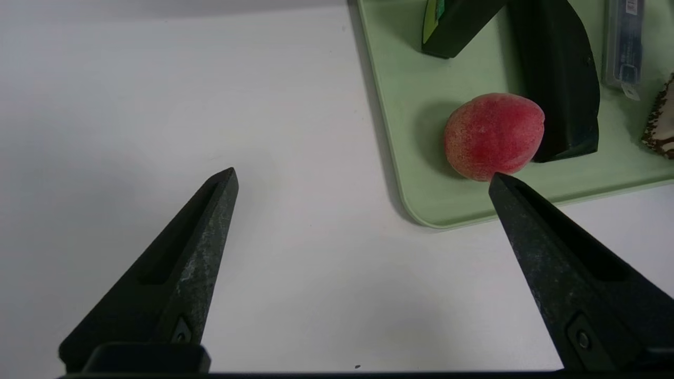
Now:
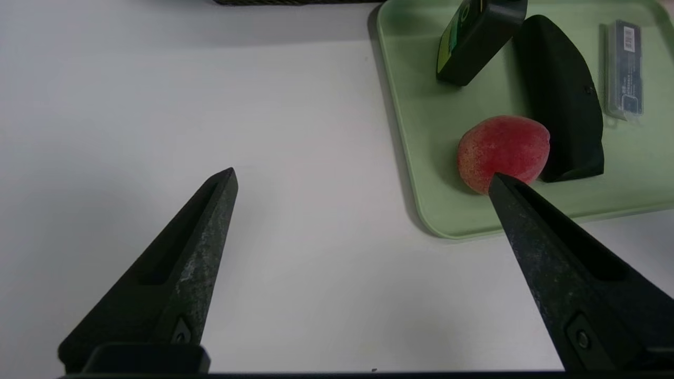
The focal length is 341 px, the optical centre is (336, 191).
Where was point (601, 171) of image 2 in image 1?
[595, 149]
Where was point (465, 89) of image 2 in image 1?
[452, 62]
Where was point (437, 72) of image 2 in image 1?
[422, 43]
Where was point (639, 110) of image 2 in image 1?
[637, 81]
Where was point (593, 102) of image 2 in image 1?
[590, 74]
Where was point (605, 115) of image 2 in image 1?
[602, 86]
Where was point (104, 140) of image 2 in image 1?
[46, 131]
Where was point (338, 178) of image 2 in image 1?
[314, 166]
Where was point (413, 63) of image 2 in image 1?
[396, 33]
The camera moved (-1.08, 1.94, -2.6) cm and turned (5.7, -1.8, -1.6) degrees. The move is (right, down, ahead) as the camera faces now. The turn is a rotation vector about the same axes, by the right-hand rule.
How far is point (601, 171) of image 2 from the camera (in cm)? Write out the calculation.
In image 1: (595, 149)
Lens distortion: small
With the camera's turn undone = (595, 149) rotated by (-5.7, 1.8, 1.6) degrees = (611, 190)
Shift in y = 190 - 171 = 19 px
Pixels from centre = 190 - 191 = -1 px
Depth = (focal length · move down - pixels from centre · move ahead) / shift = (341 · 1.94 - (-1) · (-2.6)) / 19 = (661.54 - 2.6) / 19 = 658.94 / 19 = 34.7 cm
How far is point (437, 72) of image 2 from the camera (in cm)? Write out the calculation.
In image 1: (422, 43)
Lens distortion: small
With the camera's turn undone = (422, 43) rotated by (-5.7, 1.8, 1.6) degrees = (434, 83)
Shift in y = 83 - 72 = 11 px
Pixels from centre = 83 - 191 = -108 px
Depth = (focal length · move down - pixels from centre · move ahead) / shift = (341 · 1.94 - (-108) · (-2.6)) / 11 = (661.54 - 280.8) / 11 = 380.74 / 11 = 34.6 cm
